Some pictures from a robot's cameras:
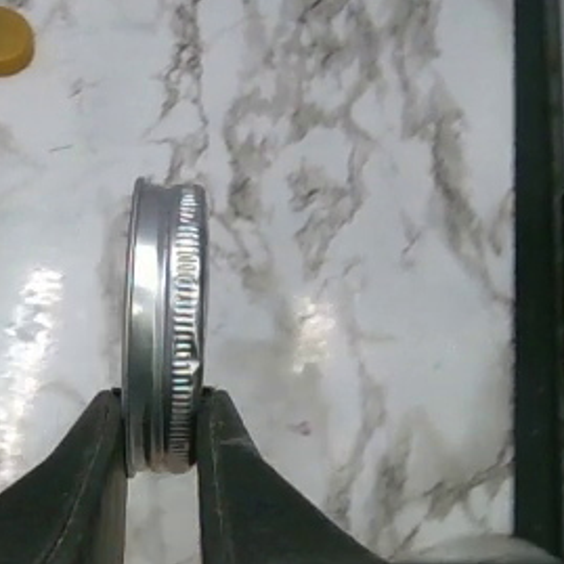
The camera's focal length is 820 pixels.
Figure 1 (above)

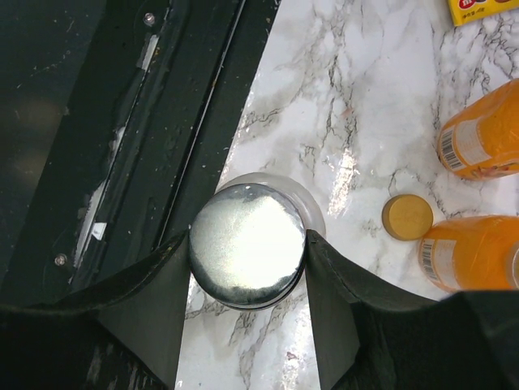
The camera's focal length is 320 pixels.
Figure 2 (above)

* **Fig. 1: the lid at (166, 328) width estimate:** 0.5in
